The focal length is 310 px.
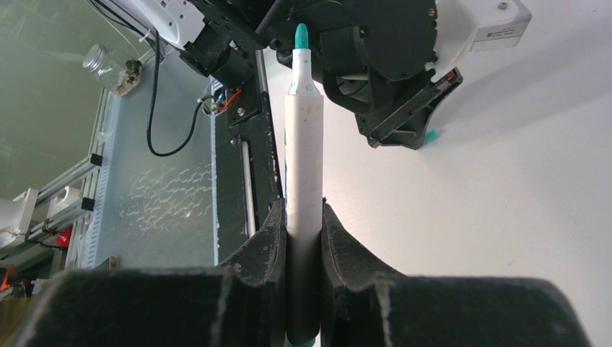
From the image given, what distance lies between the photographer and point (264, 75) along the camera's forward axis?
1.866 ft

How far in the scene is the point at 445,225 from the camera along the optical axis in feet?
1.064

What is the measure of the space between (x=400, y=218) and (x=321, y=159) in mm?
275

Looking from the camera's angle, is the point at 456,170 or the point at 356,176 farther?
the point at 356,176

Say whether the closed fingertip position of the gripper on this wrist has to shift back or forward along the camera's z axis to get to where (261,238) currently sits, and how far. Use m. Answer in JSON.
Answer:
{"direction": "back", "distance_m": 0.051}

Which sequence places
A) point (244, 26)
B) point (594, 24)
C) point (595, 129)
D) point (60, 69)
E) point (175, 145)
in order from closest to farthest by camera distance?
point (244, 26) < point (595, 129) < point (594, 24) < point (175, 145) < point (60, 69)

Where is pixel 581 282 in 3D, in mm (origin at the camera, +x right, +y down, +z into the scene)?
(226, 90, 256)

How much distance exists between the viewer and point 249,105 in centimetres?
54.7

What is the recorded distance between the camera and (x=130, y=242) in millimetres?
592

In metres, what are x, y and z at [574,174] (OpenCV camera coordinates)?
(0.244, 0.001, 0.283)

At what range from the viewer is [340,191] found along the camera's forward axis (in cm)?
40.2

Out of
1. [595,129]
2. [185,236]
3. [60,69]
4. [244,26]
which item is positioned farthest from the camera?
[60,69]

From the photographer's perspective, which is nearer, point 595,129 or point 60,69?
point 595,129

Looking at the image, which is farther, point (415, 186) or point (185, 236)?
point (185, 236)

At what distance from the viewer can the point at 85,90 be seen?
1.760 metres

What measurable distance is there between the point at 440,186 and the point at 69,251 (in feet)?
2.617

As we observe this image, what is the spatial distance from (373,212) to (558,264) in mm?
176

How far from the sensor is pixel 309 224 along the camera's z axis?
0.334ft

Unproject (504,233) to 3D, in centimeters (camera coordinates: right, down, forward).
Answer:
(18.7, 5.7, 29.5)

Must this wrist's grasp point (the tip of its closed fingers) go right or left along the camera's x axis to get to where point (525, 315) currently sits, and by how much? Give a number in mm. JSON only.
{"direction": "right", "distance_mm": 24}

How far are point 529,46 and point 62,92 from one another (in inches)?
83.63

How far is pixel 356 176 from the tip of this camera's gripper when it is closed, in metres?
0.257

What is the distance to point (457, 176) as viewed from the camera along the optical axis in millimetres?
335

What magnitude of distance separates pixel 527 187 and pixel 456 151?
77 millimetres

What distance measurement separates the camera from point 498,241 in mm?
295

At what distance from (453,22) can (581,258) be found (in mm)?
224

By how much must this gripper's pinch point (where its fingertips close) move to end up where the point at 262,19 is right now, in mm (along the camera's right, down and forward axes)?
(-29, -120, 57)
